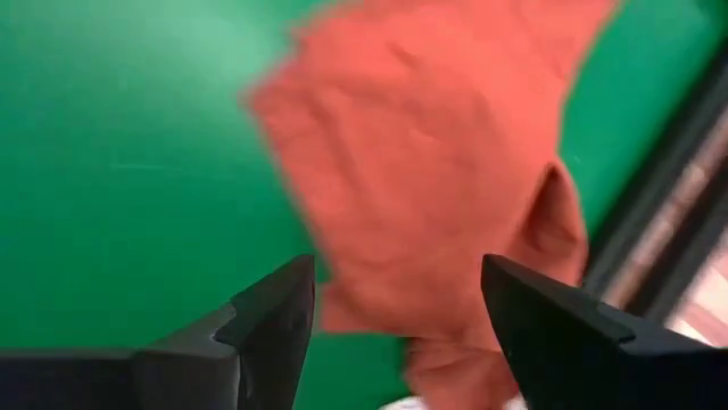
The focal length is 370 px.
Query: gripper-frame offset to the orange towel at pixel 407,106? Measure in cm.
Result: 0.9 centimetres right, 3.8 centimetres up and 9.6 centimetres forward
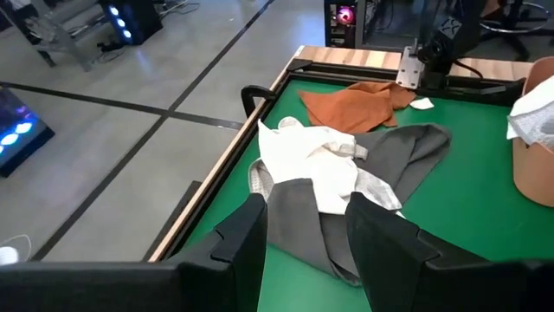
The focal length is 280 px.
Query: gripper-frame offset to the grey towel at pixel 306,232? Measure in cm.
Result: 3.2 centimetres right, 20.9 centimetres down and 28.4 centimetres forward
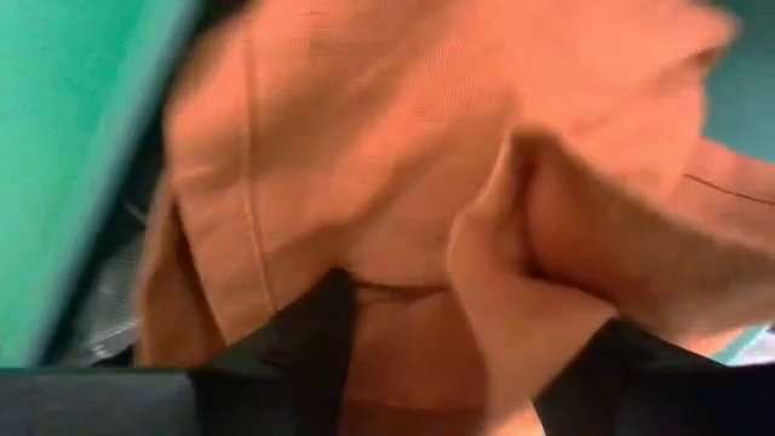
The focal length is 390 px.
Query: gripper-frame offset to the rust orange towel at pixel 354,102? Measure in cm.
Result: 1.9 centimetres left, 5.0 centimetres up and 0.2 centimetres forward
